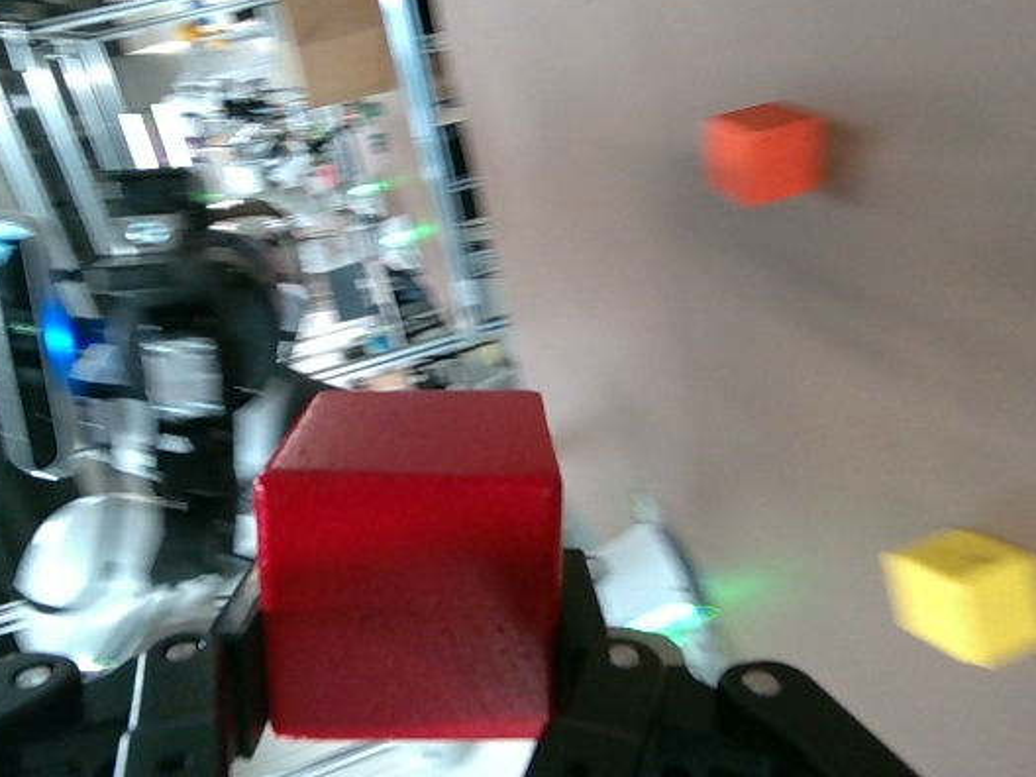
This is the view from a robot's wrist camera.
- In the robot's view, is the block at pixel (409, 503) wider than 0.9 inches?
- yes
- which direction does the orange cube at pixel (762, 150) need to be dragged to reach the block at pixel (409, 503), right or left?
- left
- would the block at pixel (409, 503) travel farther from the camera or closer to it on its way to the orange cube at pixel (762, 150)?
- farther
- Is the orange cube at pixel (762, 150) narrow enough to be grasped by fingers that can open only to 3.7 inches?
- yes
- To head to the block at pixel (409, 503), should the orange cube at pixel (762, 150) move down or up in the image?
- down
